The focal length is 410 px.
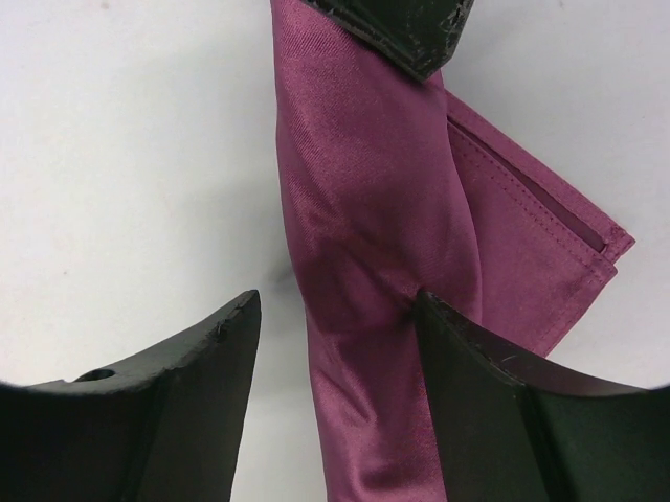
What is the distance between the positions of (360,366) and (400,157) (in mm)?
74

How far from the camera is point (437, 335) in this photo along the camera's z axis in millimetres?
116

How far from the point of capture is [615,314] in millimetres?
186

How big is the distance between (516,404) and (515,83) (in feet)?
0.460

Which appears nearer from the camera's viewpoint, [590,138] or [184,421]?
[184,421]

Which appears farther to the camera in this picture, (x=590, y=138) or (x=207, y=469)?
(x=590, y=138)

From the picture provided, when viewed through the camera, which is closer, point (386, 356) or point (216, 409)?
point (216, 409)

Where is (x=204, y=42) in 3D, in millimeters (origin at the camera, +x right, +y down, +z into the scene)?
(-48, -75, 149)

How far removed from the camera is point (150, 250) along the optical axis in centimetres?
16.3

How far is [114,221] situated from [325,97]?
99mm

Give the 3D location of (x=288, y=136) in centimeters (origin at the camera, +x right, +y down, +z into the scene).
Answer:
(-1.5, -3.4, 12.6)

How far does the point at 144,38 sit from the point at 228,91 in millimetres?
34

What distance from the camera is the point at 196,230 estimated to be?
0.163 m

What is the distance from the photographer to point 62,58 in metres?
0.146

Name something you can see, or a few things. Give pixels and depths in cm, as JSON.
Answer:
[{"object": "rolled napkin", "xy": [366, 241], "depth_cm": 13.5}]

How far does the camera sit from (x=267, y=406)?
183 millimetres

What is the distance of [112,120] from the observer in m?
0.152

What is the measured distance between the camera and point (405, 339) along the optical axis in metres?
0.147
